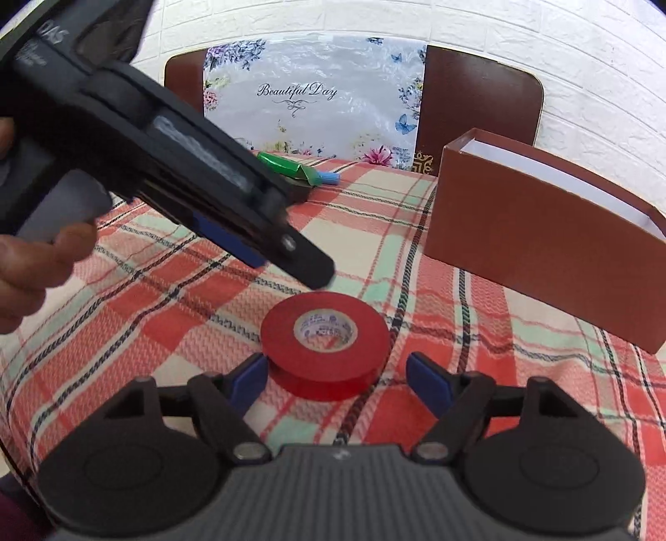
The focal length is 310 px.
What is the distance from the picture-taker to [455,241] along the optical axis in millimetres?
252

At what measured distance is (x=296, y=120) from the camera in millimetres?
522

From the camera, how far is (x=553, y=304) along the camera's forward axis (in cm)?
22.7

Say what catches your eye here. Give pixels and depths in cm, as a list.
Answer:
- white printed core [326, 343]: 15.2 cm
- open brown cardboard box [537, 232]: 20.4 cm

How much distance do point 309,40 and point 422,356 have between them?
57.3cm

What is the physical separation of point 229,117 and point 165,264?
0.48 m

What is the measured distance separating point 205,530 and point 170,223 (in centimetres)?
31.9

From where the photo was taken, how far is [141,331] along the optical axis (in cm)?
16.6

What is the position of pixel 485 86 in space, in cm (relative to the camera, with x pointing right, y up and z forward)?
(23.3, 32.5, 38.3)

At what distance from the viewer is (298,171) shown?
339 millimetres

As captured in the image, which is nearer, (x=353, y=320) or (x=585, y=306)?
(x=353, y=320)

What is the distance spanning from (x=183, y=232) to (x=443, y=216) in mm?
243

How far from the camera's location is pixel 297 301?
16.6cm

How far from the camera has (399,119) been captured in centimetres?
46.4

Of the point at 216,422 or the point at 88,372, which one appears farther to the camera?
the point at 88,372

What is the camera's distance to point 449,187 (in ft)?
0.74

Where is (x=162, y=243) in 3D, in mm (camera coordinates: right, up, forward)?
(-167, 42, 254)

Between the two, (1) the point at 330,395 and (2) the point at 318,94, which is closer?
(1) the point at 330,395
